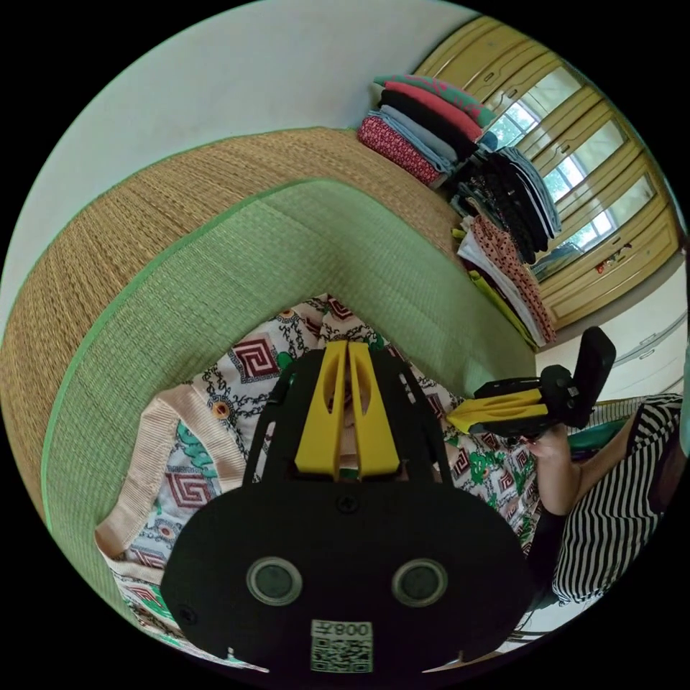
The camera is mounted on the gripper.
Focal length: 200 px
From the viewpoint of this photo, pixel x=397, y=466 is 0.062 m away.
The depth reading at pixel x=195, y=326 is 0.182 m.
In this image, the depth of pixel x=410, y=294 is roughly 0.333 m.
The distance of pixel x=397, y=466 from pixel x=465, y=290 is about 0.490 m.
